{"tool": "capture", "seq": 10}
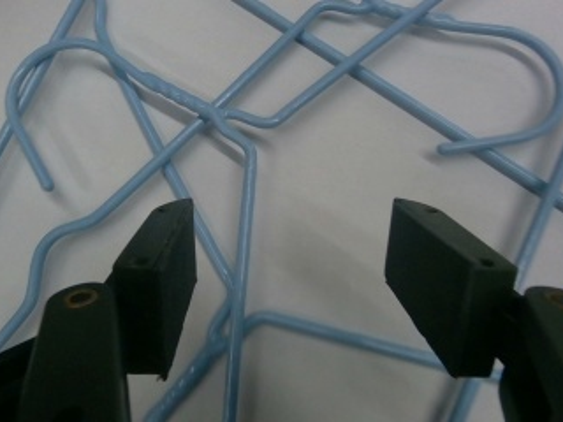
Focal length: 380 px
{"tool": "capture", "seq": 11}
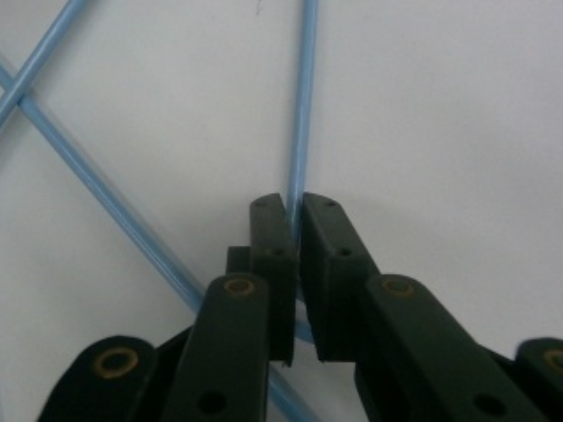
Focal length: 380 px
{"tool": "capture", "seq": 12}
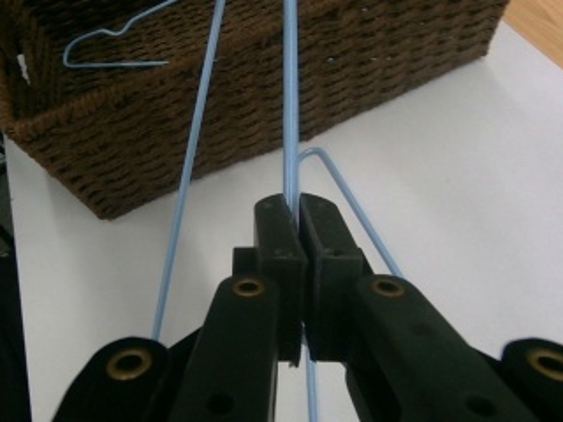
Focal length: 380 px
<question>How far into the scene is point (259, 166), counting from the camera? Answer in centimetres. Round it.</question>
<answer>33</answer>
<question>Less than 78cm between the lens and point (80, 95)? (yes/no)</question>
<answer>yes</answer>
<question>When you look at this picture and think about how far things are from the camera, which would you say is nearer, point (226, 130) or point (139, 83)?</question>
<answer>point (139, 83)</answer>
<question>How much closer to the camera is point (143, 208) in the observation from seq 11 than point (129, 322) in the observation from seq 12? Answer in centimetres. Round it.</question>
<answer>17</answer>
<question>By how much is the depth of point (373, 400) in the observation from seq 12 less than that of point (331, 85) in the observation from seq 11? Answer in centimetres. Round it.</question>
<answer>5</answer>
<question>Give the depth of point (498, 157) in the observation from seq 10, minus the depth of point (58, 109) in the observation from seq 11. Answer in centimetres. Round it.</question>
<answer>3</answer>
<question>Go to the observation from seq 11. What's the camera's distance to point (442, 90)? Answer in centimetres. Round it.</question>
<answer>12</answer>
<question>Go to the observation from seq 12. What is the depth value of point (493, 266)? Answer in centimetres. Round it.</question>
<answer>28</answer>
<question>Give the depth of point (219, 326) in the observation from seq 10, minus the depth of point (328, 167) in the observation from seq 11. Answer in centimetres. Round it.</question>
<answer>2</answer>
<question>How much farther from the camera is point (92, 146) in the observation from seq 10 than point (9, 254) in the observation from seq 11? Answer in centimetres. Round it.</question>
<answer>4</answer>
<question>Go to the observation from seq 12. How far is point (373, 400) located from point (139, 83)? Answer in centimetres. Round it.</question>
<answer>21</answer>
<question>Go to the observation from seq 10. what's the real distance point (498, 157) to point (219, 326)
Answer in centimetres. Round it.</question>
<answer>12</answer>
